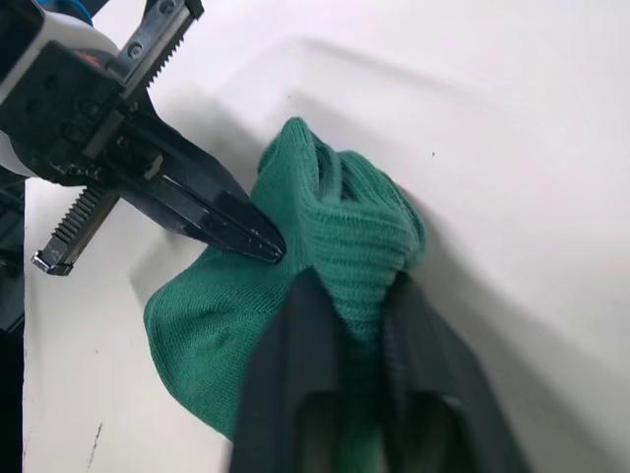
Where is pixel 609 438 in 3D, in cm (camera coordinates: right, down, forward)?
(6.6, 4.5, 8.6)

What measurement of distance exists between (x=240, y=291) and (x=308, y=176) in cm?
5.0

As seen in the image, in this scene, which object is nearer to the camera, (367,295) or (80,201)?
(367,295)

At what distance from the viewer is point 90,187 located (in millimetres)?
145

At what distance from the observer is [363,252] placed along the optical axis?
72 mm

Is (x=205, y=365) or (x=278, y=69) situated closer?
(x=205, y=365)

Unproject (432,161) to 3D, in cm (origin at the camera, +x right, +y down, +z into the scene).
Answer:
(4.2, -2.6, 13.8)

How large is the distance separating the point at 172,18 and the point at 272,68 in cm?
9.9

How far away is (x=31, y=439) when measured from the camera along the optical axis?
195 millimetres

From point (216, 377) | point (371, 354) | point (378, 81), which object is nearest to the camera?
point (371, 354)

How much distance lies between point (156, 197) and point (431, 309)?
10.3 centimetres

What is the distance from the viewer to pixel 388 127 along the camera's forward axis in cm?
15.7

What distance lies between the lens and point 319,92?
19.1cm

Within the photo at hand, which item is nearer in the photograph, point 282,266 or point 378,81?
point 282,266

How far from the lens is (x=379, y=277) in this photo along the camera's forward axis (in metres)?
0.072

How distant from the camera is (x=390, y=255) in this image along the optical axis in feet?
0.241

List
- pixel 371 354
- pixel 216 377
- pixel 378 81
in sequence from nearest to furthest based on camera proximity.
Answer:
pixel 371 354 < pixel 216 377 < pixel 378 81

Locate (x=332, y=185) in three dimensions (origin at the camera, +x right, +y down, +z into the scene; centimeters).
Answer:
(0.5, -1.3, 10.5)

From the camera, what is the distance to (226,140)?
212 millimetres

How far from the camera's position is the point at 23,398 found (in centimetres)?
21.7

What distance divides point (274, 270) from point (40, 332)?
19.0cm

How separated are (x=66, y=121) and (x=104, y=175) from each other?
0.023 m
